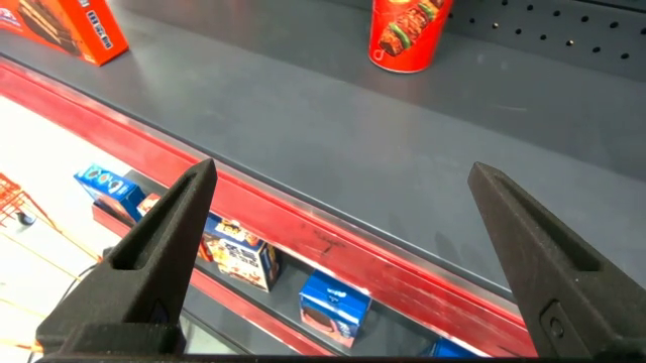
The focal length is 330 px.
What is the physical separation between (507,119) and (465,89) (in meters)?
0.055

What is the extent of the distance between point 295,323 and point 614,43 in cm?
56.6

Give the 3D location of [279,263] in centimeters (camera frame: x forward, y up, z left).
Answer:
(57.5, -14.6, 7.1)

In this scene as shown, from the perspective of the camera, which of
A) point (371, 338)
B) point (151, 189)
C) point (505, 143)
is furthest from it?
point (151, 189)

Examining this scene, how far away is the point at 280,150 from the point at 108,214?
58.6 centimetres

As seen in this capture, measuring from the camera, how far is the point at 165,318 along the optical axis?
8.0 centimetres

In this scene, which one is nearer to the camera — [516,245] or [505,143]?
[516,245]

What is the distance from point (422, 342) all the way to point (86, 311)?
0.550m

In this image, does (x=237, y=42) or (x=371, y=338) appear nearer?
(x=237, y=42)

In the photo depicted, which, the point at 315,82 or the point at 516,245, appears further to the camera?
the point at 315,82

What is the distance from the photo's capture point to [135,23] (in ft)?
1.367

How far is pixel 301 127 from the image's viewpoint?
311mm

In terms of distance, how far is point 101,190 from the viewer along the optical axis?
65.4 cm

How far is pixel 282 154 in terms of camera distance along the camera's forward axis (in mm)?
289

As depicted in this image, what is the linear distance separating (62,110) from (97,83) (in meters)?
0.050

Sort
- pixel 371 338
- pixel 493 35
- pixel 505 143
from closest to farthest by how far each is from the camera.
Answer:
pixel 505 143 < pixel 493 35 < pixel 371 338

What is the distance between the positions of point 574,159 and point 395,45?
205 mm

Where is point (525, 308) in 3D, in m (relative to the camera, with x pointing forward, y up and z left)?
(0.092, -0.036, -0.058)

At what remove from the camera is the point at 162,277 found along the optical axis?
0.079 m

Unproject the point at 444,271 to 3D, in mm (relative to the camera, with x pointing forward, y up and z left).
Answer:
(230, -64, -88)

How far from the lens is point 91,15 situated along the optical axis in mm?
333

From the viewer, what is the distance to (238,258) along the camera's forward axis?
52.2 centimetres

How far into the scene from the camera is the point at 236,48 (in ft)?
1.265
